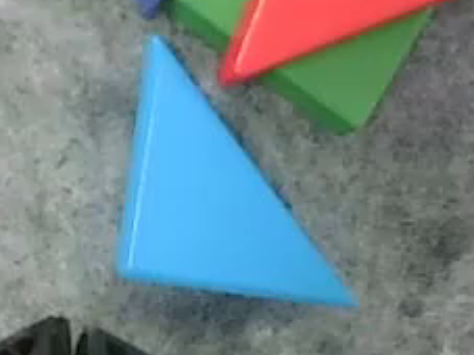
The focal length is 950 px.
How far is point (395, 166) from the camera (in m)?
0.153
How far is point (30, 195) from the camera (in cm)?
14.0
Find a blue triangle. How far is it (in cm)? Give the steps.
Position in the image: (205, 224)
Edges: (119, 272), (256, 169)
Span in the image = sqrt((256 - 119)**2 + (272 - 169)**2) = 171 px
Real span ~ 2.4 cm
Depth = focal length * real span / span in the image = 950 * 2.4 / 171 = 13.3 cm
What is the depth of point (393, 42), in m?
0.145
